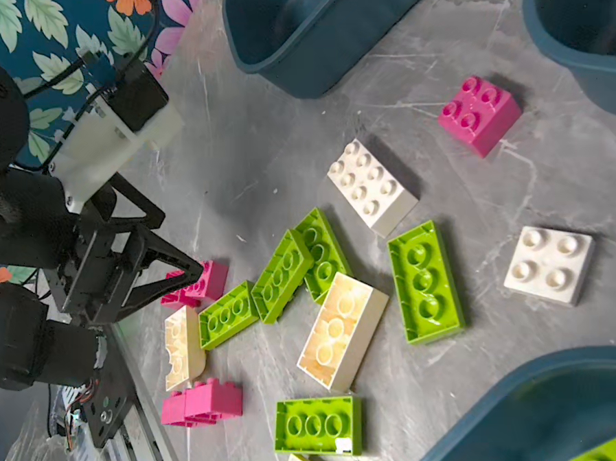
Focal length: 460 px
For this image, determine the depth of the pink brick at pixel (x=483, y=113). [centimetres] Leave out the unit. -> 26.3
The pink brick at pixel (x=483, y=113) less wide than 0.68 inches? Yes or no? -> no
